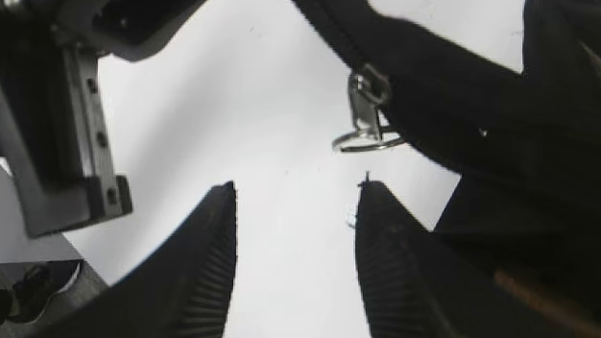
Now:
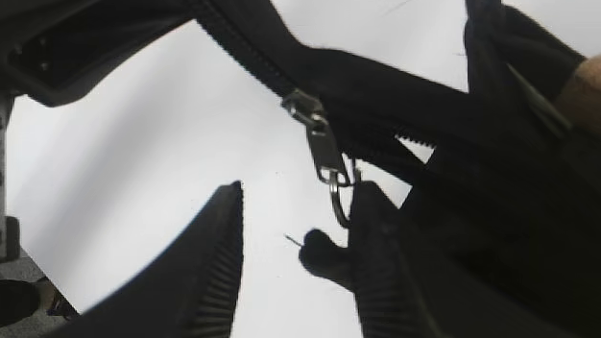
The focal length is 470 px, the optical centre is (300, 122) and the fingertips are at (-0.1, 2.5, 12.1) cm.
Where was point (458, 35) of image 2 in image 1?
[516, 11]
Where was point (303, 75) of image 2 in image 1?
[375, 48]
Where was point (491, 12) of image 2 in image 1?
out of view
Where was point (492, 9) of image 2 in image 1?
out of view
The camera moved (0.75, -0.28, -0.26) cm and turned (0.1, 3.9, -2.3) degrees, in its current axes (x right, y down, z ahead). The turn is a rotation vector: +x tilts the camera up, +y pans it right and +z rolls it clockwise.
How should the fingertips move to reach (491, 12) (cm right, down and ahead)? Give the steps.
Match in image 1: out of view, so can't triangulate
Estimated depth: about 13.5 cm
Right of the camera = (x - centre x) * depth / focal length = (491 - 300) * 13.5 / 470 = 5.5 cm
Down from the camera = (y - centre y) * depth / focal length = (12 - 122) * 13.5 / 470 = -3.2 cm
Offset = (right, down, depth) - fingertips = (5.5, -3.2, 13.5) - (-0.1, 2.5, 12.1) = (5.6, -5.7, 1.4) cm
Would closing now pinch that exact spot? no
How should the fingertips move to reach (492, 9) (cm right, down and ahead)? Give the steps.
Match in image 1: out of view, so can't triangulate
Estimated depth: about 13.5 cm
Right of the camera = (x - centre x) * depth / focal length = (492 - 300) * 13.5 / 470 = 5.5 cm
Down from the camera = (y - centre y) * depth / focal length = (9 - 122) * 13.5 / 470 = -3.2 cm
Offset = (right, down, depth) - fingertips = (5.5, -3.2, 13.5) - (-0.1, 2.5, 12.1) = (5.6, -5.7, 1.4) cm
Would closing now pinch that exact spot? no
